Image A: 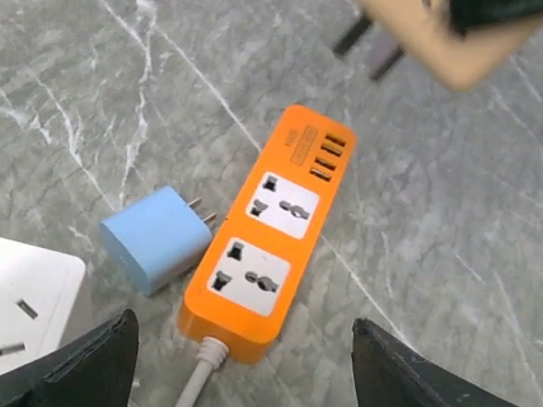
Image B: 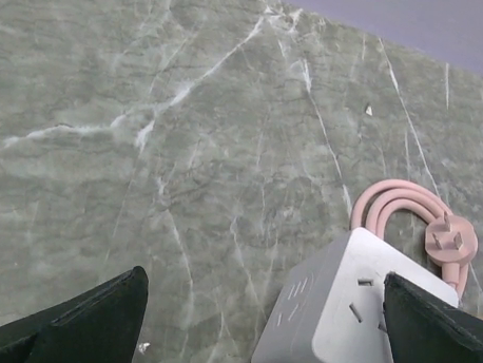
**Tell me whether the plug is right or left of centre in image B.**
Right.

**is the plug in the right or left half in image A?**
Left.

